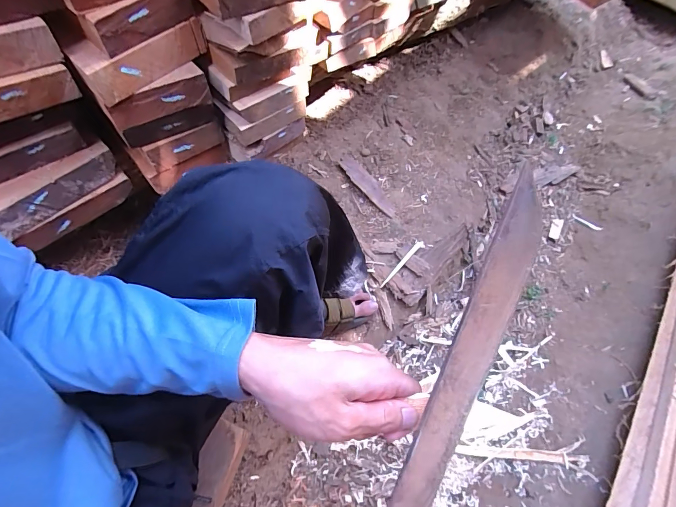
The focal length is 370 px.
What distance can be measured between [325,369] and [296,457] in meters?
0.549

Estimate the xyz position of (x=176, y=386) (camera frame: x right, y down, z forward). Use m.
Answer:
(-0.119, 0.099, 0.272)

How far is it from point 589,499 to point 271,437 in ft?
1.831

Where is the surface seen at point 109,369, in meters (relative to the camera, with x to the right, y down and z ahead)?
(-0.169, 0.086, 0.271)

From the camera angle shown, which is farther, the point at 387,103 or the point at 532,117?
the point at 532,117

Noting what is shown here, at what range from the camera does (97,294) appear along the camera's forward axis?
292 mm

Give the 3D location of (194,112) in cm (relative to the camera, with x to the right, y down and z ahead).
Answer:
(-19.6, -19.3, 50.3)

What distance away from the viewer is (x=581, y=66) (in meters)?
1.261

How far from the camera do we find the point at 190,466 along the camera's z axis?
432 mm

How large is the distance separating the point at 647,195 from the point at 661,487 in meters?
0.773

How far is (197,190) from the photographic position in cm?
29.2

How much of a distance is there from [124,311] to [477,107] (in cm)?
113.9

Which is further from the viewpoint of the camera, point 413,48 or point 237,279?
point 413,48

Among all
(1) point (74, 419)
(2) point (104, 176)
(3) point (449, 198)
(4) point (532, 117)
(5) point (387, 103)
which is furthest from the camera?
(4) point (532, 117)

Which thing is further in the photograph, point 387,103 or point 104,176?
point 387,103

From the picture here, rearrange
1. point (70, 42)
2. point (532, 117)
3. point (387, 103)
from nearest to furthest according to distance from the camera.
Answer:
point (70, 42) → point (387, 103) → point (532, 117)

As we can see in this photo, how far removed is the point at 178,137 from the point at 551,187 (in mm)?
999

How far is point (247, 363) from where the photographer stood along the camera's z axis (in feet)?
0.793

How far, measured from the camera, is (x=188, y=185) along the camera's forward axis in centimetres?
29.5

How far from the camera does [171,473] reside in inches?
14.73

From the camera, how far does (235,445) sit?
543 mm

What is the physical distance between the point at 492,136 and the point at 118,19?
1004mm

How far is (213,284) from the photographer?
11.19 inches
